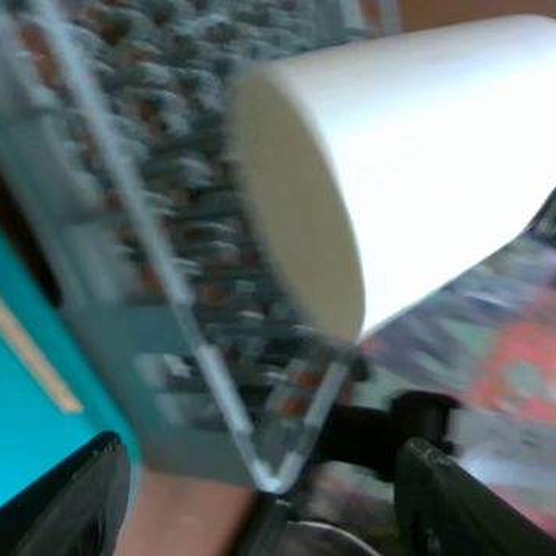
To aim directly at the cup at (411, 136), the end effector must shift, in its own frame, up.
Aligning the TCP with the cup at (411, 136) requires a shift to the right.
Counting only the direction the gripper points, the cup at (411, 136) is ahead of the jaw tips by 0.048 m.
